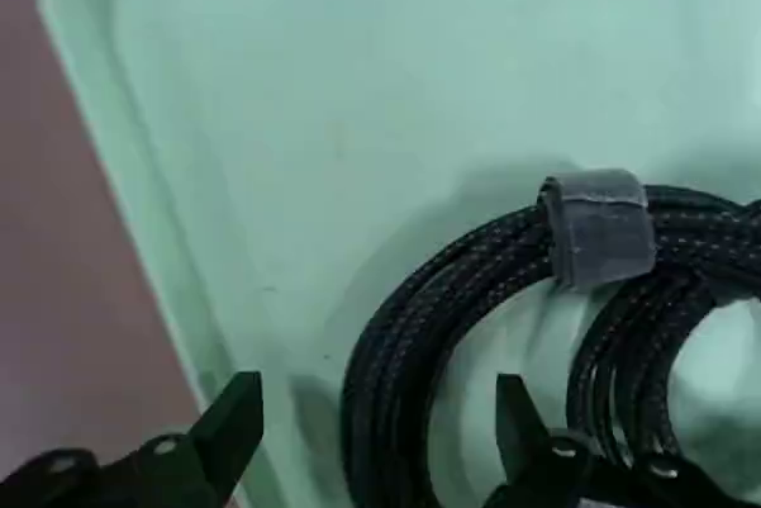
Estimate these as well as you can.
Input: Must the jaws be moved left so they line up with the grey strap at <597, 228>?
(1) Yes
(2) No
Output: 2
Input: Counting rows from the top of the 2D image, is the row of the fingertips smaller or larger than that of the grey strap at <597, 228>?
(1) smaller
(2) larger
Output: 2
